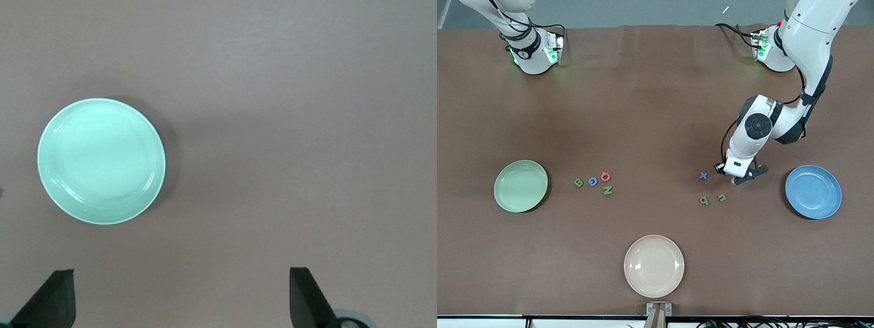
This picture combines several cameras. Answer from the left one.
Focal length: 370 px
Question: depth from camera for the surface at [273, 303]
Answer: 25.1 inches.

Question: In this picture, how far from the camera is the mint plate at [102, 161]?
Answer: 22.7 inches.

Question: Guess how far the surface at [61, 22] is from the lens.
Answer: 20.9 inches.

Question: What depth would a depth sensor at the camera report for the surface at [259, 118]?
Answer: 22.3 inches.

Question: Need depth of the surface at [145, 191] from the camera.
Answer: 22.7 inches.

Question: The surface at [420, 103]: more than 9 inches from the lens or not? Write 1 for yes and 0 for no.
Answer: 1

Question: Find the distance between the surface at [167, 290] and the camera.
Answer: 24.8 inches.

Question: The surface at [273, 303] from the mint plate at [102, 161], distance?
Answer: 14.6 inches.

